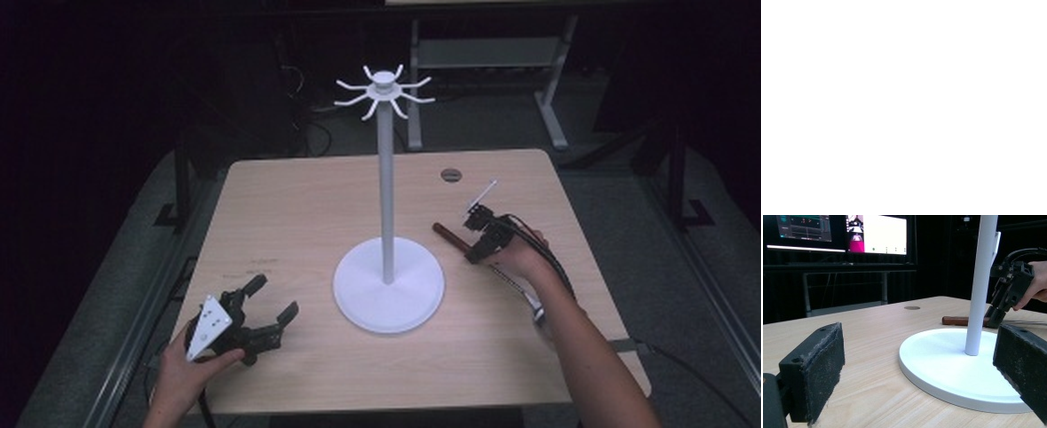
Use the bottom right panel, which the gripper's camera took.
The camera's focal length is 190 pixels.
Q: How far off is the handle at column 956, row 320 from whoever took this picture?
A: about 0.430 metres
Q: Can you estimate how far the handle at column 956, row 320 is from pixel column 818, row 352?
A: about 0.385 metres
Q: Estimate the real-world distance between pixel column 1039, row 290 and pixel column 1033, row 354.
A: about 0.365 metres
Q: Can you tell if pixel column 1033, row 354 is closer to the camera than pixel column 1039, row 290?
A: yep
